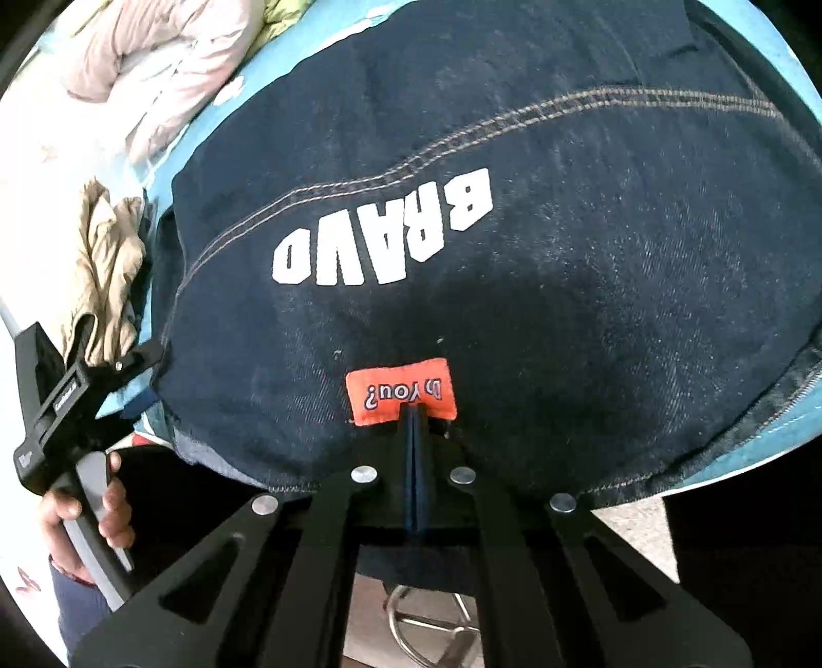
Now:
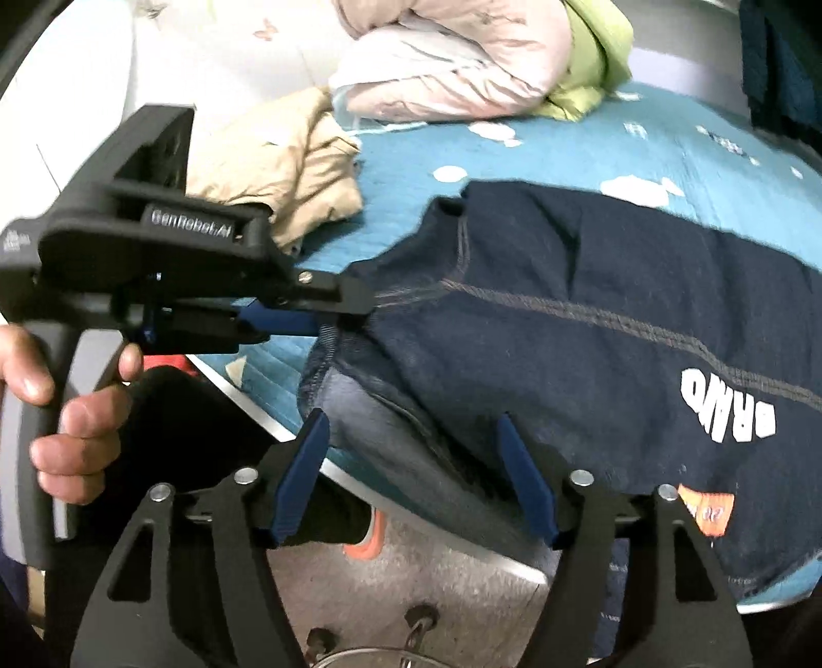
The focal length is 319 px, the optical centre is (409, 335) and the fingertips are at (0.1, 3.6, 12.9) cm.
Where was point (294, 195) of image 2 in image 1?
[99, 288]
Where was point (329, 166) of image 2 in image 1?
[105, 249]
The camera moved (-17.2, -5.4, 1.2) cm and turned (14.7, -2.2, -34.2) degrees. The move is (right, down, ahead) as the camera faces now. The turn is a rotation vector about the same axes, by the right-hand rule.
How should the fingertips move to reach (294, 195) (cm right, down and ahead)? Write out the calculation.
Same point in image 1: (99, 288)
Lens distortion: too large to triangulate
Depth by eye ≈ 26.4 cm
Right of the camera ≈ -10.8 cm
Down from the camera ≈ -13.1 cm
Offset = (right, down, depth) - fingertips = (-10.8, -13.1, 26.4) - (0.1, 3.6, 12.9) = (-10.9, -16.7, 13.5) cm
Between the fingers? no
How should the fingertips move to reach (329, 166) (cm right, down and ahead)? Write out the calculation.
Same point in image 1: (105, 249)
Lens distortion: too large to triangulate
Depth by eye ≈ 27.7 cm
Right of the camera ≈ -7.9 cm
Down from the camera ≈ -16.7 cm
Offset = (right, down, depth) - fingertips = (-7.9, -16.7, 27.7) - (0.1, 3.6, 12.9) = (-8.0, -20.3, 14.8) cm
Between the fingers? no
